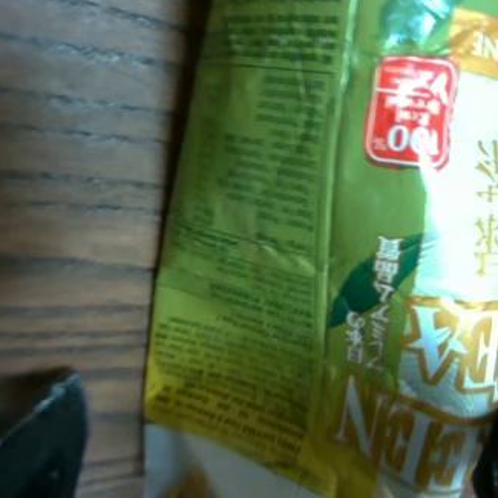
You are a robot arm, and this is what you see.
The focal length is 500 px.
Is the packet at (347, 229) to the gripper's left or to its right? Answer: Easy: right.
